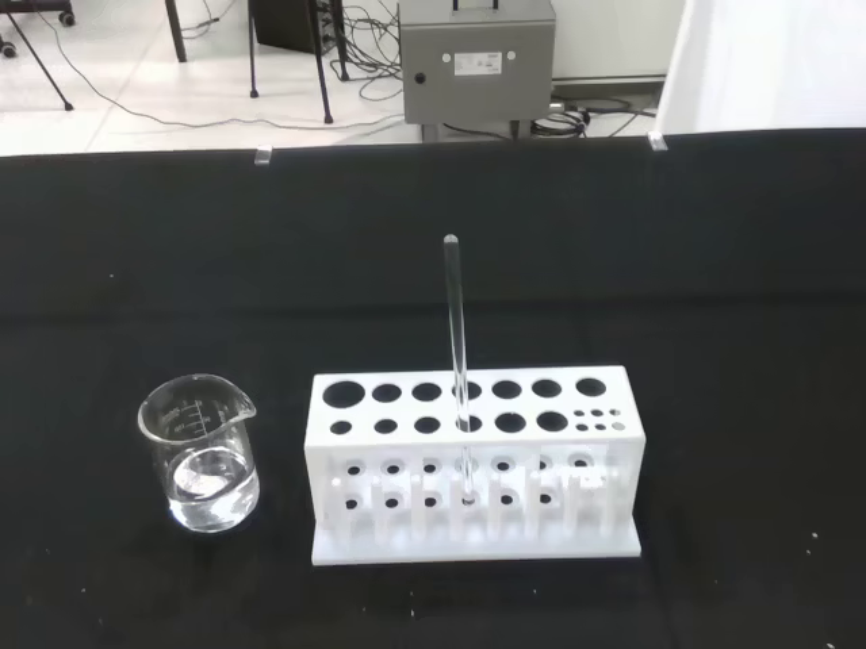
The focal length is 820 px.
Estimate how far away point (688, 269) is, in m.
0.844
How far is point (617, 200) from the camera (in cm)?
95.1
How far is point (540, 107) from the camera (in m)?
2.552
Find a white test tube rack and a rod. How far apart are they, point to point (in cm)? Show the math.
White test tube rack: at (558, 446), depth ≈ 55.4 cm
Rod: at (452, 246), depth ≈ 45.1 cm
Gap across the image ≈ 14.4 cm
Depth gap = 55.4 − 45.1 = 10.3 cm
Distance = √(gap across the image² + depth gap²) = √(14.4² + 10.3²) = 17.7 cm
